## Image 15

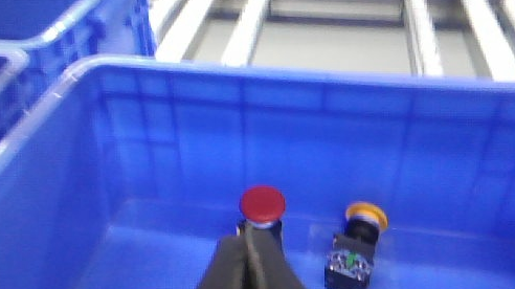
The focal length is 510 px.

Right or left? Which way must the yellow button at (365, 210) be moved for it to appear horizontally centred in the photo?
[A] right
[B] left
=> B
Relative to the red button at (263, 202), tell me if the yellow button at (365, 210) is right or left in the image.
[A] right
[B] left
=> A
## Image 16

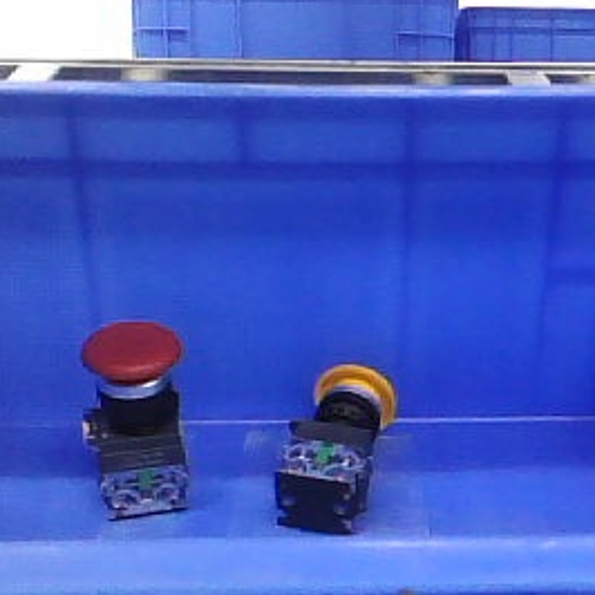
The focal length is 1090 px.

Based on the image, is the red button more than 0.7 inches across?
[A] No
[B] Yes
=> B
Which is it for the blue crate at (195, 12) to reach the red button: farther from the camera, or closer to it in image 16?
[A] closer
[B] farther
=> A
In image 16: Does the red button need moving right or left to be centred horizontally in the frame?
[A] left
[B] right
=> B
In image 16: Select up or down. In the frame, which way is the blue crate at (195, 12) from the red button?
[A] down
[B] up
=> B
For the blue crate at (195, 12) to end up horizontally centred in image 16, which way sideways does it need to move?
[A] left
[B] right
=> B
